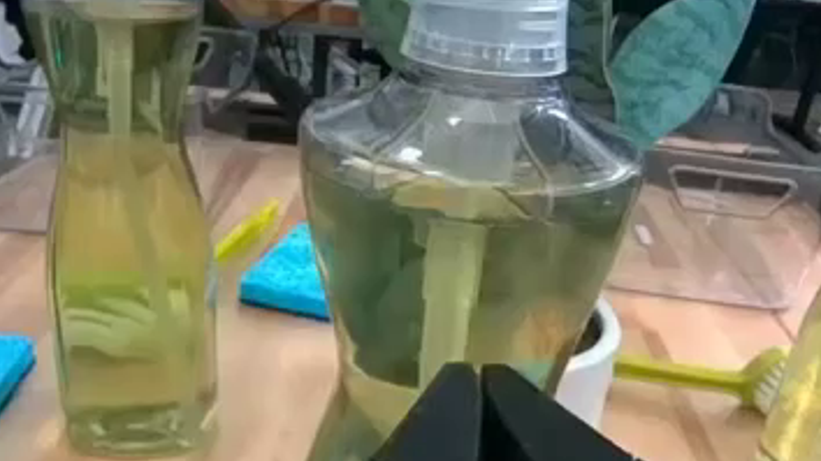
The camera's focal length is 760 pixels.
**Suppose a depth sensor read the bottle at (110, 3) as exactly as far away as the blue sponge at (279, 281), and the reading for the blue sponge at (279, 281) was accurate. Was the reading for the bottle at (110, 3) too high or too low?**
too high

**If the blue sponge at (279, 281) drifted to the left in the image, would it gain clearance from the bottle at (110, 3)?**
no

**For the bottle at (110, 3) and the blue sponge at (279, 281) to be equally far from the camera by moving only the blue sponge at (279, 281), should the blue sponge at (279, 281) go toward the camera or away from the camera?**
toward the camera

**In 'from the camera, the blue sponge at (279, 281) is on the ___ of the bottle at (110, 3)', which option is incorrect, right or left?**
left

